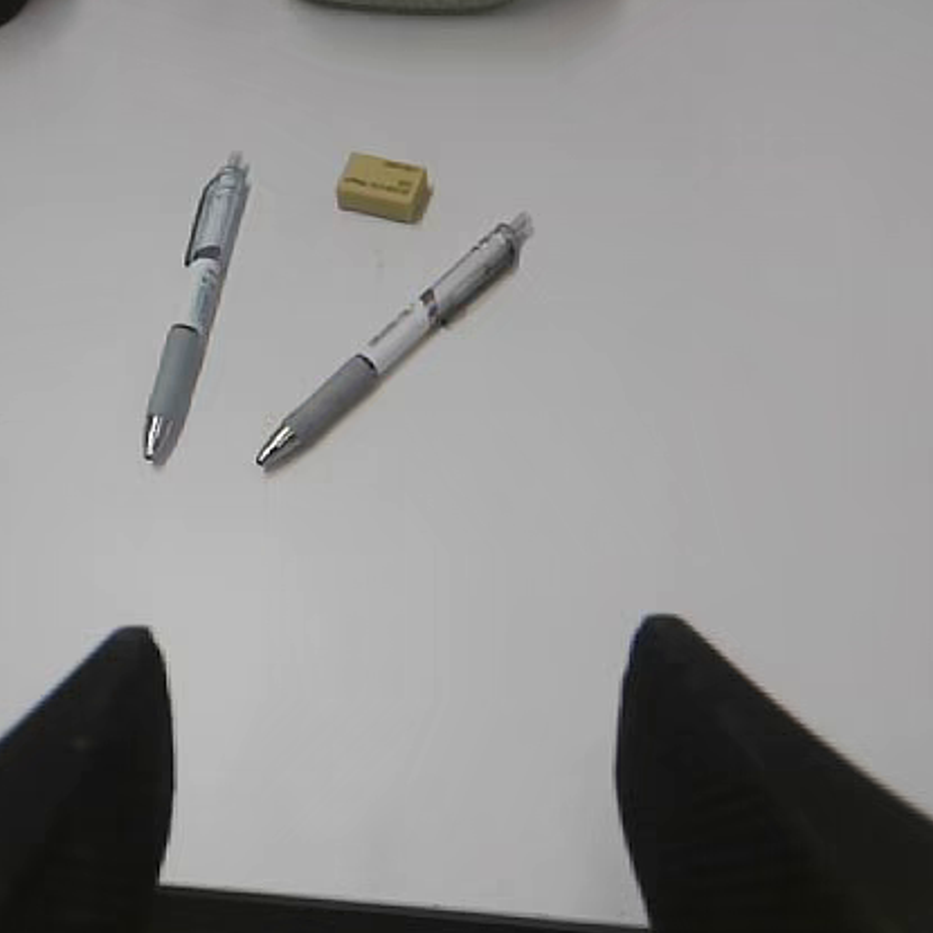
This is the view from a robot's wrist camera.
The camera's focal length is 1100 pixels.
[request] Are the gripper fingertips closer than 16 cm to the eraser at 376,187?
[reply] nope
